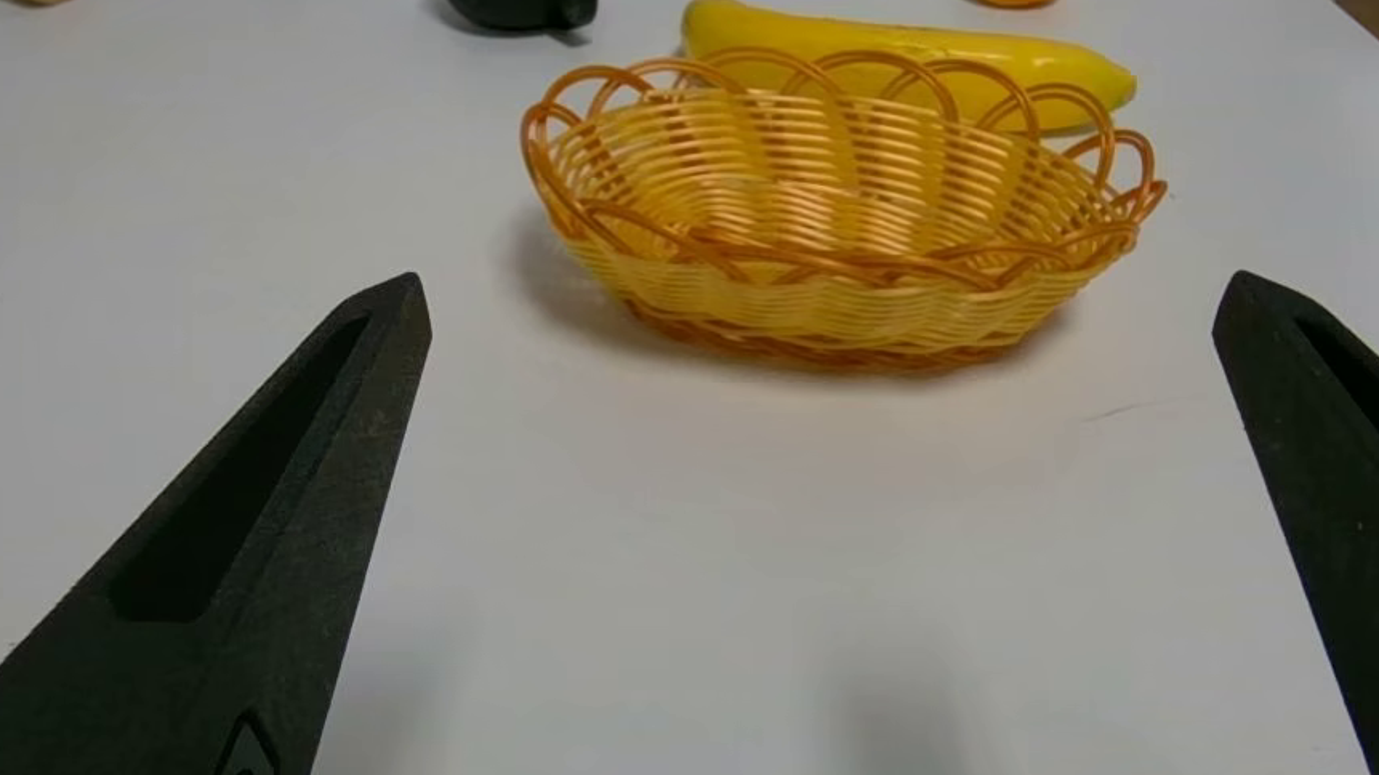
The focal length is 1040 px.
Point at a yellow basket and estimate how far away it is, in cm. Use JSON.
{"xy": [873, 205], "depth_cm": 34.2}
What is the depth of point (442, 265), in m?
0.350
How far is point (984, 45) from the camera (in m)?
0.406
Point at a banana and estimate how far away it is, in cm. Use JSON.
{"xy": [724, 21], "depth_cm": 44.3}
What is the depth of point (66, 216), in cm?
37.2
